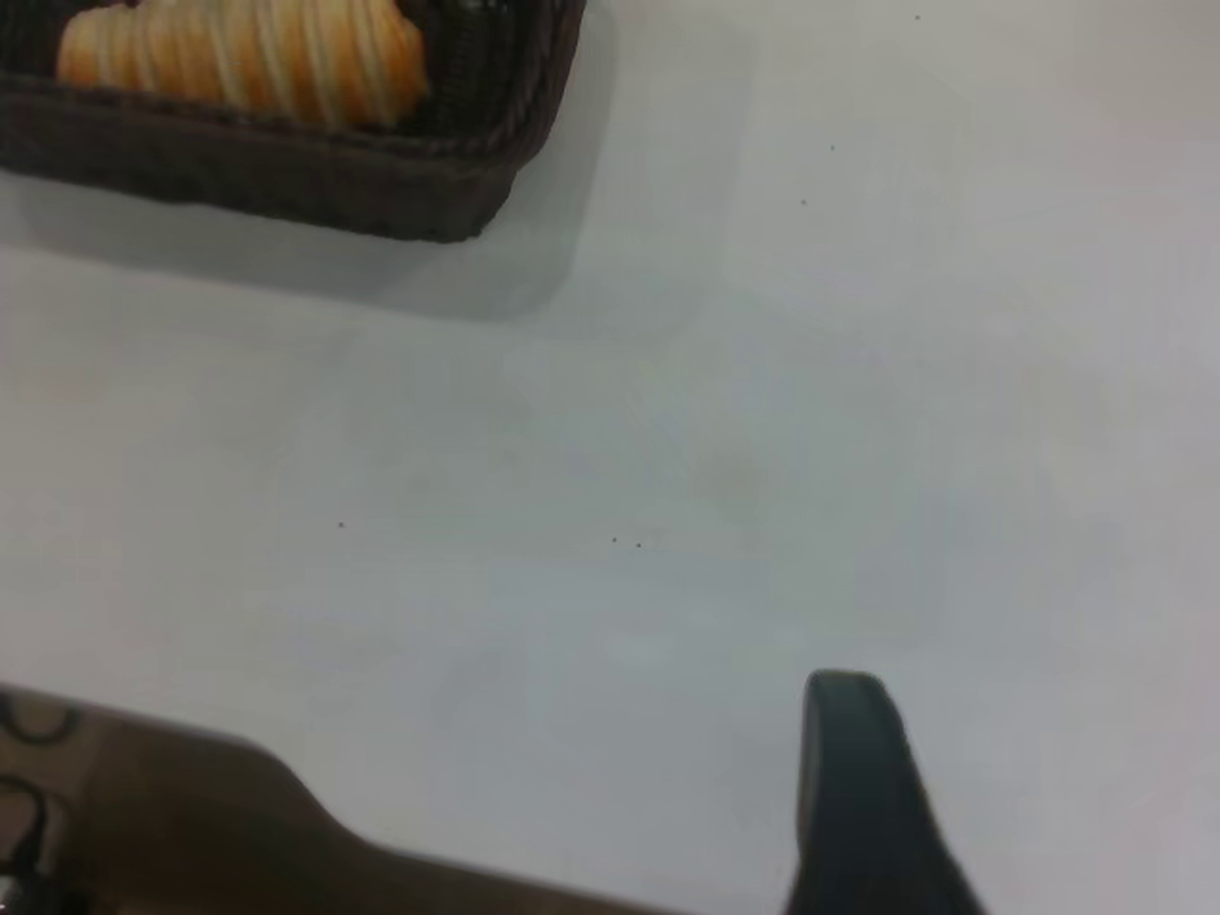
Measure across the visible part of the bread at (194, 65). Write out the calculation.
Real span ≈ 15.5 cm
Opposite edges: (58, 65), (424, 65)
Span in pixels = 424 − 58 = 366 px
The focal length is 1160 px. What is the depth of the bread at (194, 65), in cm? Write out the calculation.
Depth = focal length × real span / span in pixels = 1160 × 15.5 / 366 = 49.1 cm
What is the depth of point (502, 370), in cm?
49.6
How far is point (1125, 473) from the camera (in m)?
0.476
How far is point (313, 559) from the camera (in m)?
0.456
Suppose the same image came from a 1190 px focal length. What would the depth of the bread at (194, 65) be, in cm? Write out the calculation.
Depth = focal length × real span / span in pixels = 1190 × 15.5 / 366 = 50.4 cm
